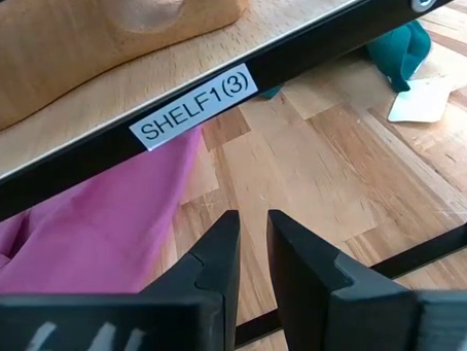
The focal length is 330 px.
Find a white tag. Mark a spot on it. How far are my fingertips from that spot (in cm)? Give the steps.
Where the fingertips would meet: pixel (256, 222), depth: about 10.9 cm
White tag: pixel (230, 88), depth: about 8.2 cm
Ahead = object depth - fingertip depth = 8.2 - 10.9 = -2.7 cm
Right of the fingertips: about -0.9 cm
Down from the fingertips: about -3.8 cm
Total distance = sqrt(ahead^2 + right^2 + down^2) = sqrt((-2.7)^2 + (-0.9)^2 + (-3.8)^2) = 4.7 cm
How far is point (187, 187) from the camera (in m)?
0.274
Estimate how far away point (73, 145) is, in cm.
8.2
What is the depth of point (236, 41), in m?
0.085
